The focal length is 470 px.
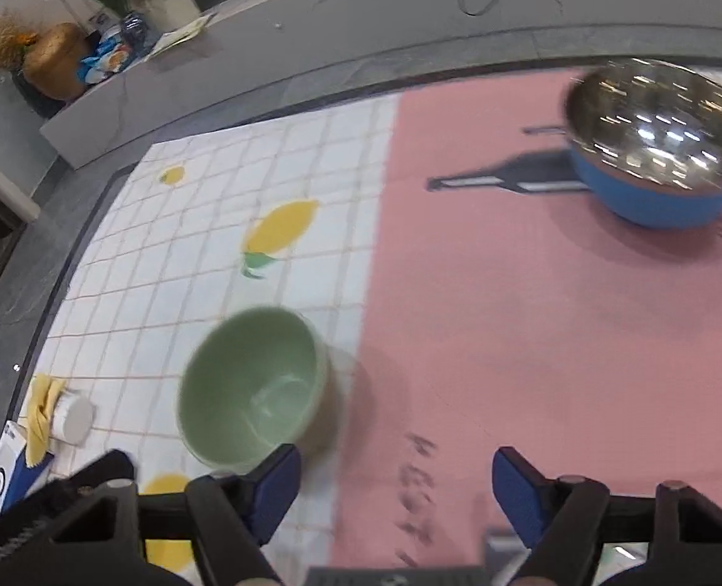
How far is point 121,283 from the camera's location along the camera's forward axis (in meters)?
0.439

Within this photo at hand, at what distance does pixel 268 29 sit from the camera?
50.22 inches

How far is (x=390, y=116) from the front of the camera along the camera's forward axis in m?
0.411

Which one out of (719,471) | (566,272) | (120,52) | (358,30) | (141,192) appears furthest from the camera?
(120,52)

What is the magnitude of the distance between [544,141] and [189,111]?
5.169 feet

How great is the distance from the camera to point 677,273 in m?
0.233

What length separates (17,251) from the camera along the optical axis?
5.840 ft

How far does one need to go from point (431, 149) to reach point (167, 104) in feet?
5.059

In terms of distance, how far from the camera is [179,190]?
48.9 centimetres

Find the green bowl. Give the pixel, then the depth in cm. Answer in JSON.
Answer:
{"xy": [254, 391], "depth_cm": 27.9}

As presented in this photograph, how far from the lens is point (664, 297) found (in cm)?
22.9

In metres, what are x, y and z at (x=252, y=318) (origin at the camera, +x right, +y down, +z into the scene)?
(-0.063, 0.014, 0.266)

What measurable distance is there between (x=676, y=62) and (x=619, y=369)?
112.8cm

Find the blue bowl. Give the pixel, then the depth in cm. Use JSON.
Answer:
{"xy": [662, 141], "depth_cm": 24.5}

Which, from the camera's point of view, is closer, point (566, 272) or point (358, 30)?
point (566, 272)

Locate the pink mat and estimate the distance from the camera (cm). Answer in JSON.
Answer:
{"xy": [593, 328], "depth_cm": 23.7}

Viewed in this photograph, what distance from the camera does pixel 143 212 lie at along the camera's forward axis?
0.497 metres

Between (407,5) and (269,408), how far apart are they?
1243mm

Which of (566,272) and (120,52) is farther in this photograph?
(120,52)

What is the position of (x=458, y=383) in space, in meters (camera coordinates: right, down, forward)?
(0.053, 0.049, 0.250)
